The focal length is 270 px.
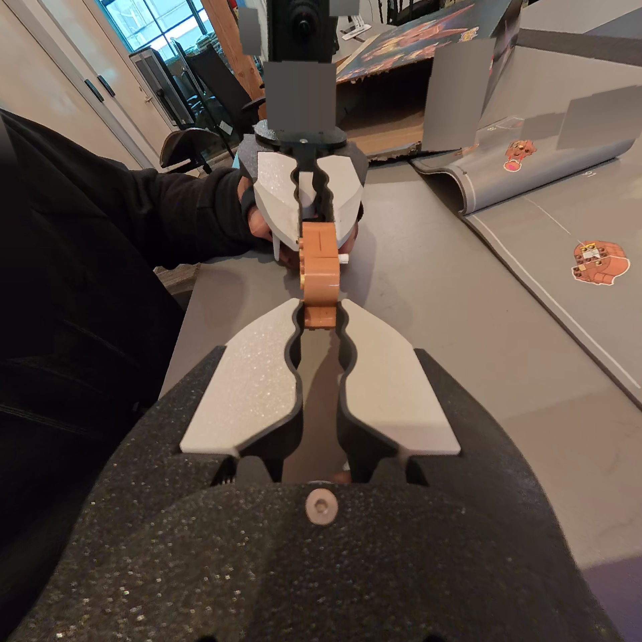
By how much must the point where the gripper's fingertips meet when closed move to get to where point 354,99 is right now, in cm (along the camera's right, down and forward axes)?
(6.8, -43.4, 39.6)

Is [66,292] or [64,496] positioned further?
[66,292]

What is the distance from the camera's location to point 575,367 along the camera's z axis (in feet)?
0.497

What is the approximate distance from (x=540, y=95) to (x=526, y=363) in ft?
1.250

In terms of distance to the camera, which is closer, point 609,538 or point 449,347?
point 609,538

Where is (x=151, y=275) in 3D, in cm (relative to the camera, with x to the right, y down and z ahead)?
(-20.3, -5.4, 32.2)

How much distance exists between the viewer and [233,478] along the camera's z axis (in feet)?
0.208

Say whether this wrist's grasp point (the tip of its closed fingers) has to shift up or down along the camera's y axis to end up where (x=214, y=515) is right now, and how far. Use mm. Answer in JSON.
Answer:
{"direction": "down", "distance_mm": 44}

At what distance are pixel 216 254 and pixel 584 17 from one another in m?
0.681

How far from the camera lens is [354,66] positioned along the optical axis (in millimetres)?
427

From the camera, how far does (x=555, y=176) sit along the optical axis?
22.5 cm

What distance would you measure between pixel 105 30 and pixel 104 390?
4.585 m

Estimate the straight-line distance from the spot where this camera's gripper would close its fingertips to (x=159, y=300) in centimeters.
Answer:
26.3

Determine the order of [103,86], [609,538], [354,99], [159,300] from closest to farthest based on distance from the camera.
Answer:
[609,538] → [159,300] → [354,99] → [103,86]

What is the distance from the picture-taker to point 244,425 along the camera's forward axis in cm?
6.8

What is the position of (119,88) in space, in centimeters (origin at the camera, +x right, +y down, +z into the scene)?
(-207.1, -239.1, 277.4)

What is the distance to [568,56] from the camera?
370 mm

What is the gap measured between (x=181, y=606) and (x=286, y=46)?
264 millimetres

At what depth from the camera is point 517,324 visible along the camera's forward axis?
178 mm

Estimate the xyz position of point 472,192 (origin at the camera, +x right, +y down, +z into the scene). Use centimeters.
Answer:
(12.8, -10.9, 22.8)

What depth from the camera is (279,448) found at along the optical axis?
0.234ft

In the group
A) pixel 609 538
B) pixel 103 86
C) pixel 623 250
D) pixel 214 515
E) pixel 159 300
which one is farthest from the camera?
pixel 103 86

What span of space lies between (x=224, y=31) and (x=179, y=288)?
7.578 feet

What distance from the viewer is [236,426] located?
0.067 metres

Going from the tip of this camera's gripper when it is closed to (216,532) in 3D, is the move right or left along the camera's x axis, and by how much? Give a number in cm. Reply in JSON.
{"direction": "left", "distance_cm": 1.8}

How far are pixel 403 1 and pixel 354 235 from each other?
5155 mm

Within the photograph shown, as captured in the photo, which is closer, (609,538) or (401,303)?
(609,538)
